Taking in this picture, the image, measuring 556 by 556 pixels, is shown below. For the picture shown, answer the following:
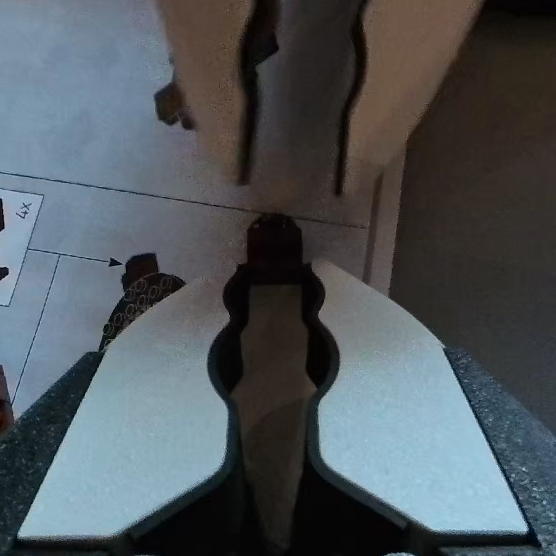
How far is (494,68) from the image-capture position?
0.172m

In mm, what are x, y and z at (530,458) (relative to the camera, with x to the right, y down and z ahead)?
(37, 27, 72)

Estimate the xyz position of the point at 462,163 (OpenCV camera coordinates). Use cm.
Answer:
(5.9, -3.5, 16.0)

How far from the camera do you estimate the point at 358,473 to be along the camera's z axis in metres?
0.070

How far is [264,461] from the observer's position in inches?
5.13

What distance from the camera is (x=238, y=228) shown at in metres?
0.152

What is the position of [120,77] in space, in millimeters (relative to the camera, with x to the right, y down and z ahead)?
(-52, -66, 169)

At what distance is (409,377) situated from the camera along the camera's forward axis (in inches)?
3.44

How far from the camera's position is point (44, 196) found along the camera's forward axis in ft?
0.509

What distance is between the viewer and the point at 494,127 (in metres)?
0.165

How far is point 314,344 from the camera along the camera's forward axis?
0.101m

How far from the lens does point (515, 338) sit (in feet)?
0.468
